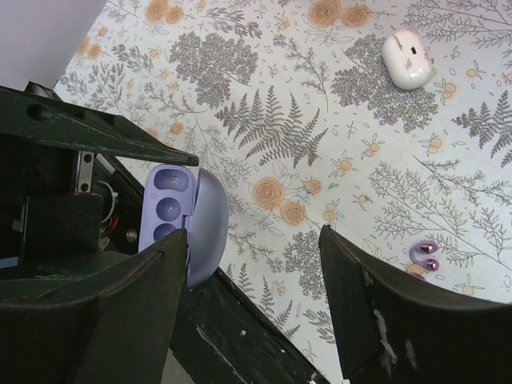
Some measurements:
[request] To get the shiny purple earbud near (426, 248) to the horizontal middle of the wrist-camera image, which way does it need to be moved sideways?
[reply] Left
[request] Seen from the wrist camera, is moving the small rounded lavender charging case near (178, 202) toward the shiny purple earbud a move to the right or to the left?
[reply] Right
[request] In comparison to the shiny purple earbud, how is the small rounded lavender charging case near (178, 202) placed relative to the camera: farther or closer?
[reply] Closer
